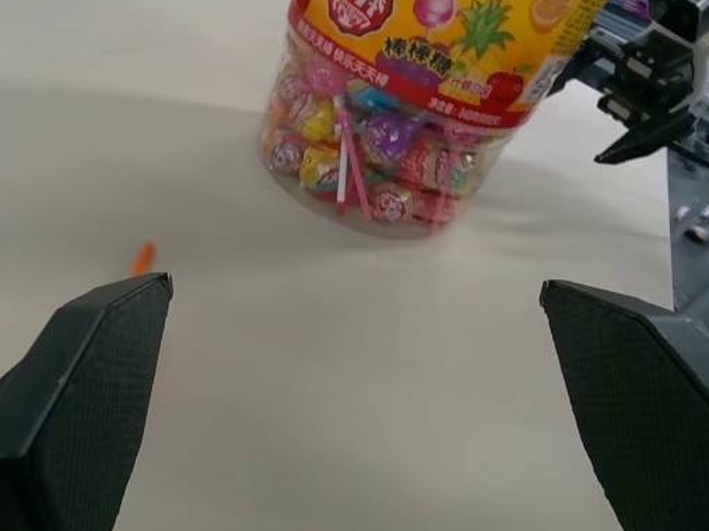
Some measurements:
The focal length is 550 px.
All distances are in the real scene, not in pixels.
How far apart, point to point, are the spot at pixel (357, 229) and the spot at pixel (502, 87)? Roughly is fine. Use a full sentence.
Going straight from the spot at pixel (357, 229) to the spot at pixel (502, 87) covers 102 mm.

Please report the distance between the lens and the spot at pixel (357, 229). Roughly is fine. Use a full sentence.
The spot at pixel (357, 229) appears at a camera distance of 299 mm.

How long would a straight line from the spot at pixel (443, 41) to the spot at pixel (146, 257) be? Roughly is fine. Use a full sentence.
The distance of the spot at pixel (443, 41) from the spot at pixel (146, 257) is about 152 mm.

need distance the spot at pixel (312, 0) to the spot at pixel (506, 119)
Roughly is fine. Use a full sentence.
As the crow flies, the spot at pixel (312, 0) to the spot at pixel (506, 119) is 105 mm.

